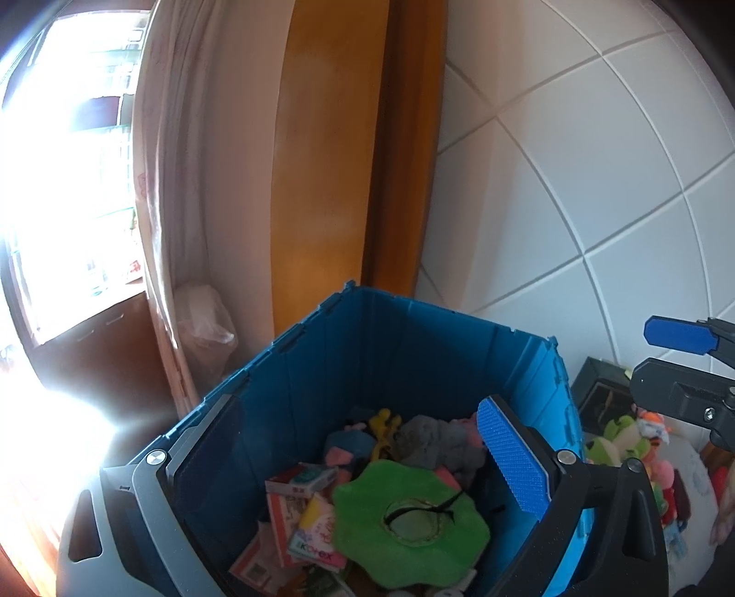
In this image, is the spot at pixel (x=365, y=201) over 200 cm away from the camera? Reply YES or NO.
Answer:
NO
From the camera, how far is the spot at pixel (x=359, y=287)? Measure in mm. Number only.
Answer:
551
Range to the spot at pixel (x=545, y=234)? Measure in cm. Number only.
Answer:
59.8
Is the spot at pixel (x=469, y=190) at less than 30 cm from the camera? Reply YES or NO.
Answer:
NO
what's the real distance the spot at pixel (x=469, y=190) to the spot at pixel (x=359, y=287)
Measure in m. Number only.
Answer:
0.399
